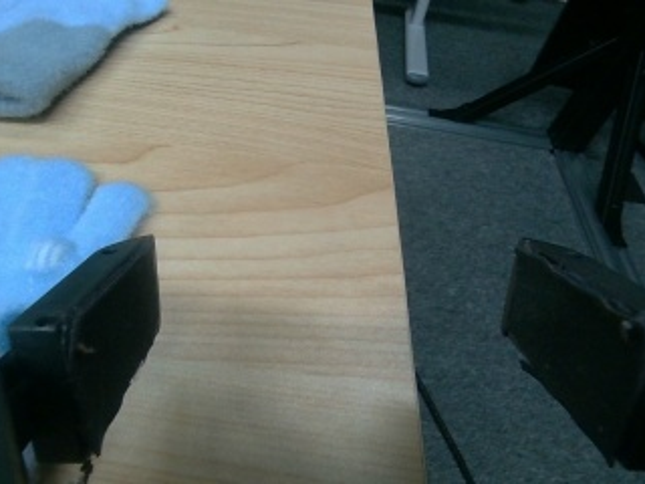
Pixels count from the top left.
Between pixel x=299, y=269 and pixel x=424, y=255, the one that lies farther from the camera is pixel x=424, y=255.
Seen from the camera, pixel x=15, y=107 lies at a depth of 16 centimeters.
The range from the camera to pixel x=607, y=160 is 102 centimeters.
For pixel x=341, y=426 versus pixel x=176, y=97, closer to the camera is pixel x=341, y=426.
